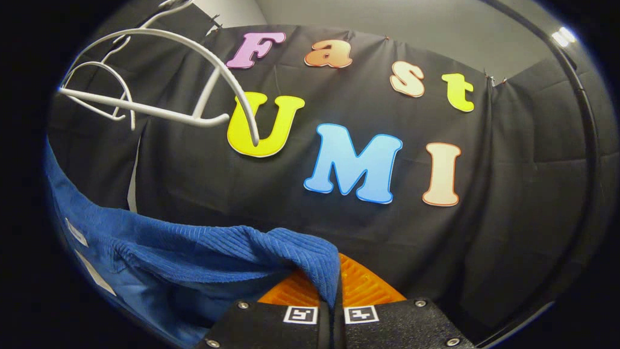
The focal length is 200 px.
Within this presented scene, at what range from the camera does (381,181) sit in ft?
2.20

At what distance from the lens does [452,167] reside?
24.60 inches

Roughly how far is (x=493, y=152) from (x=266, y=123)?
992 mm

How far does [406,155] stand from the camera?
2.188 ft

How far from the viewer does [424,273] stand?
58.0cm

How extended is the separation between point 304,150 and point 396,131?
370mm

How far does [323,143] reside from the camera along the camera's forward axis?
2.350 feet

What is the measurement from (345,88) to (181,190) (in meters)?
0.87

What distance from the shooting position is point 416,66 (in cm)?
70.4

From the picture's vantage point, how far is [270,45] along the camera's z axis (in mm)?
765

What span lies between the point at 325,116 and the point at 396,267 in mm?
727

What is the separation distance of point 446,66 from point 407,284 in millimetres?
1248

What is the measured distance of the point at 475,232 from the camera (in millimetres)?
518

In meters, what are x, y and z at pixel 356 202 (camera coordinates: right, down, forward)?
(0.167, 0.114, 0.670)

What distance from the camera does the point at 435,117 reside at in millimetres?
668

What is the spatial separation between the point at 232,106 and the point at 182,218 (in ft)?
1.95

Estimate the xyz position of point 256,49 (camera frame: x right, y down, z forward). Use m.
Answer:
(-0.303, -0.723, 0.768)

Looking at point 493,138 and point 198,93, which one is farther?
point 198,93

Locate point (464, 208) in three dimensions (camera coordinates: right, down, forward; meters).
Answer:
(0.628, 0.169, 0.591)
